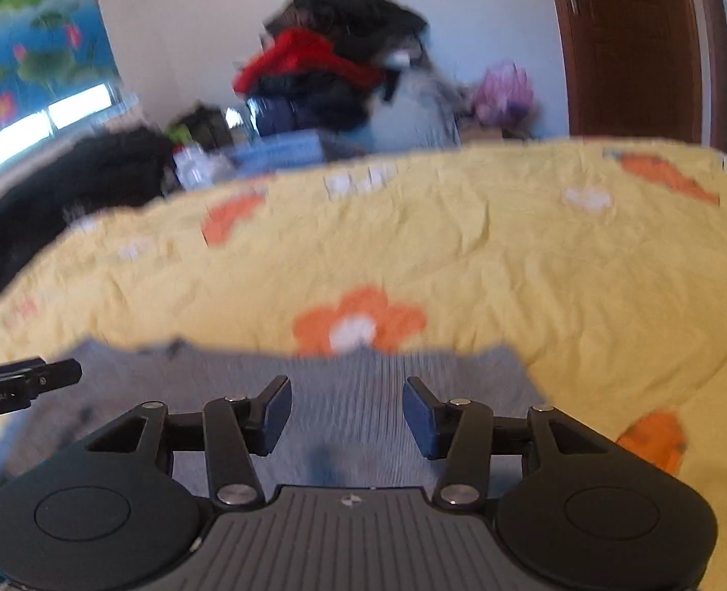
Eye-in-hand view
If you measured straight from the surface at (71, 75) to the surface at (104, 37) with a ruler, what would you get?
Approximately 0.415 meters.
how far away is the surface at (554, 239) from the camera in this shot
Around 0.295 meters.
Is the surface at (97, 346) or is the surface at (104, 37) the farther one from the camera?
That would be the surface at (104, 37).
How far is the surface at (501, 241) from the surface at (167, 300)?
I'd say 0.334 meters.
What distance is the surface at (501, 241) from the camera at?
Its depth is about 0.312 meters.
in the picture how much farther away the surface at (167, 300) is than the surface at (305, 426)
The surface at (167, 300) is farther by 0.160 meters.
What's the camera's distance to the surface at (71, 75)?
Close to 1.542 meters.
